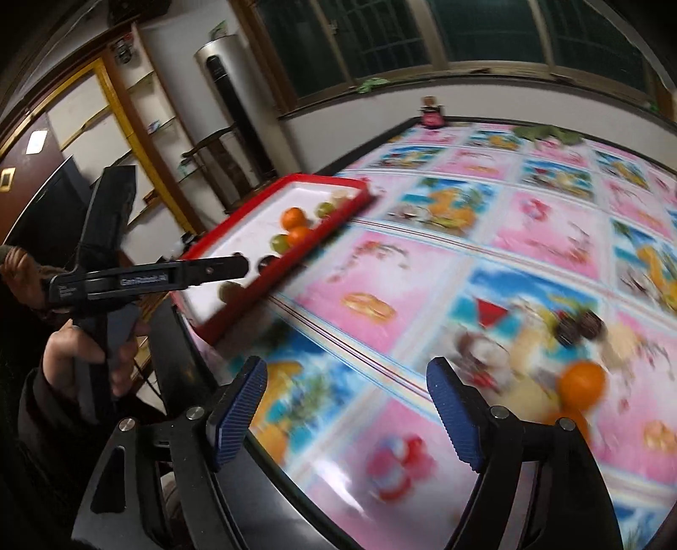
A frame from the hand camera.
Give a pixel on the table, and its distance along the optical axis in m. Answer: 529,220, 0.23 m
